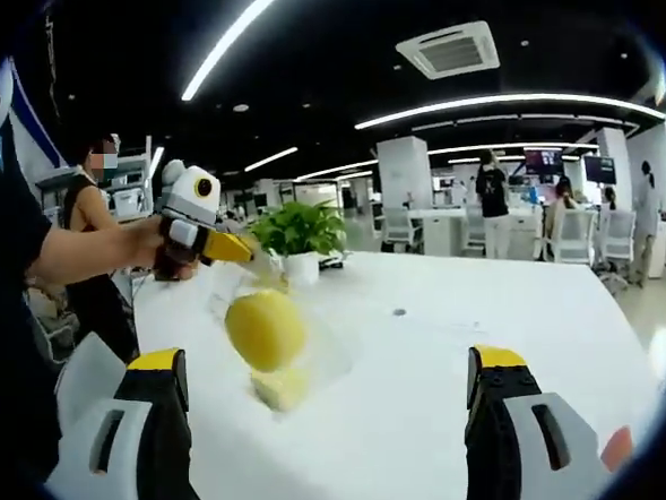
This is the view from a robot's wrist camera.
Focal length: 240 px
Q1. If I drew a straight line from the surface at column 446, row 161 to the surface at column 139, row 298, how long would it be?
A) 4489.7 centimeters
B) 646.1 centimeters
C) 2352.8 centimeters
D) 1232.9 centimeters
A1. B) 646.1 centimeters

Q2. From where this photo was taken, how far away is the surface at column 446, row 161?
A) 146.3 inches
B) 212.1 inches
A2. B) 212.1 inches

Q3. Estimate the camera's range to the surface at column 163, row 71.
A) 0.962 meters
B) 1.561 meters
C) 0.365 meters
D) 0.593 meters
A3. B) 1.561 meters

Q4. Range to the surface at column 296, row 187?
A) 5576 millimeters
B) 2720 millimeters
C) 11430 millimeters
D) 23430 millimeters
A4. A) 5576 millimeters

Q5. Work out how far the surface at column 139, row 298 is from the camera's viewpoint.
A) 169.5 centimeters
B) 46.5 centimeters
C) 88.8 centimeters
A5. C) 88.8 centimeters

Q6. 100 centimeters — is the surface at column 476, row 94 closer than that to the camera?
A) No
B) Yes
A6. A) No

